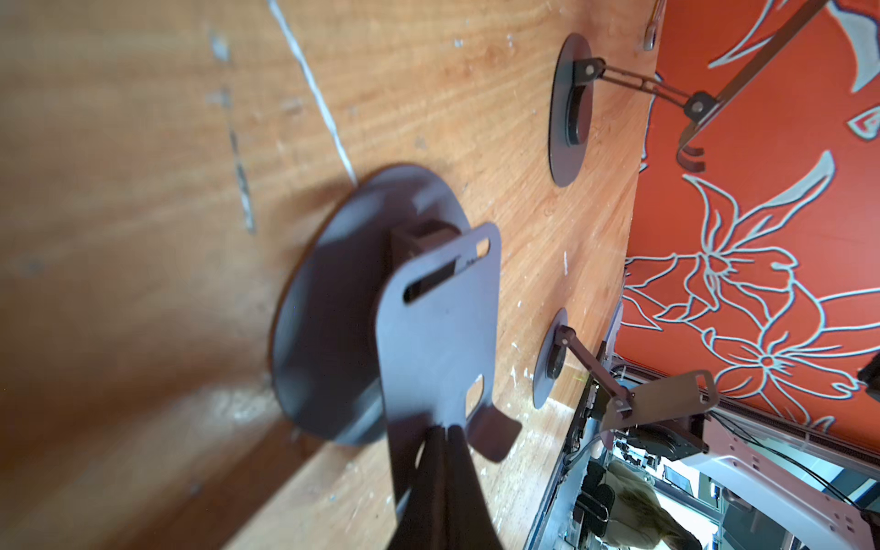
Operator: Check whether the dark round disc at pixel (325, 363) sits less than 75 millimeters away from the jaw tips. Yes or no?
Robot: Yes
